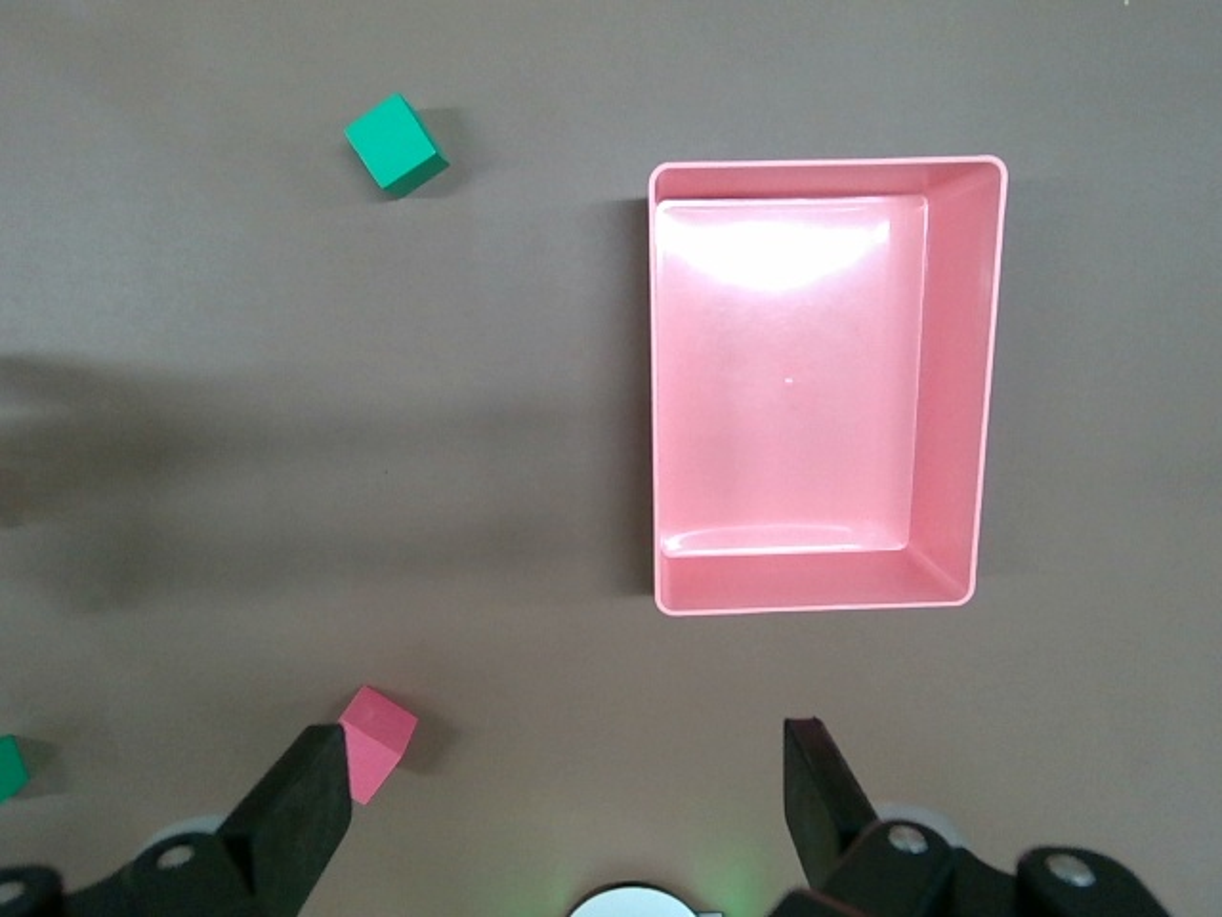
[request] Edge to edge, how wide is the pink tray? Reply in plain English.
[reply] The width of the pink tray is 254 mm.
[request] Give me the width of the green foam cube at pixel x=392, y=142, please. Reply in plain English.
[reply] A grasp on the green foam cube at pixel x=392, y=142 requires a jaw opening of about 50 mm.
